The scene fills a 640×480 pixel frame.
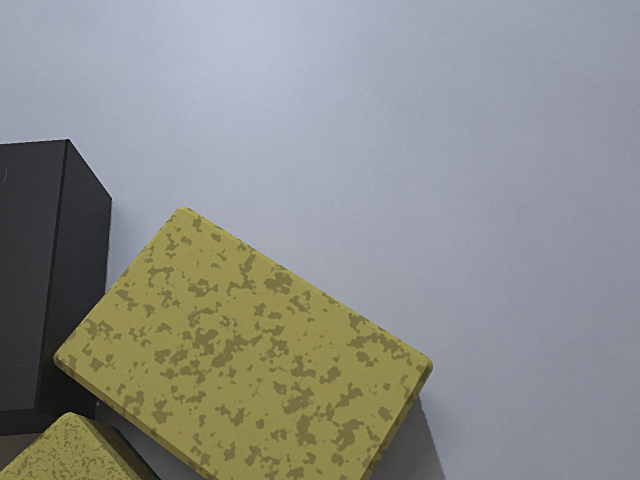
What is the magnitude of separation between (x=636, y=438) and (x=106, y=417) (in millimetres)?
179

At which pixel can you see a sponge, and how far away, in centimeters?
[242, 362], 17.1 centimeters

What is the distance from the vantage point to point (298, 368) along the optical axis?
0.559 ft

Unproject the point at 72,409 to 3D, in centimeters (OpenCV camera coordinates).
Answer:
(-7.7, 5.3, 18.5)

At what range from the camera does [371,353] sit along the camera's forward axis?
17.2cm

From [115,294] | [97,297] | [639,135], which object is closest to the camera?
[115,294]

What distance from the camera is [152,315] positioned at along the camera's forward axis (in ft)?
0.583

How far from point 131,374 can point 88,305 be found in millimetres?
46

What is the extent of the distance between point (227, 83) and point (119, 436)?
151mm

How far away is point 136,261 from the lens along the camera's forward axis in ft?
0.606

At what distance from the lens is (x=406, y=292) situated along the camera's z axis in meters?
0.220

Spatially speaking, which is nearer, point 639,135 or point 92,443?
point 92,443

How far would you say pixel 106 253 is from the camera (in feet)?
0.743

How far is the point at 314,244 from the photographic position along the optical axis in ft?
0.750

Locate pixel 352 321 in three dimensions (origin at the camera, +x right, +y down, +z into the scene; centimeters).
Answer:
(1.0, 2.4, 17.6)

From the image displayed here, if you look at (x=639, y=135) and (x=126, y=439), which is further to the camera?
(x=639, y=135)

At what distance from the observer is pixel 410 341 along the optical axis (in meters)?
0.213

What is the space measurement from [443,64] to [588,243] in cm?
9.9
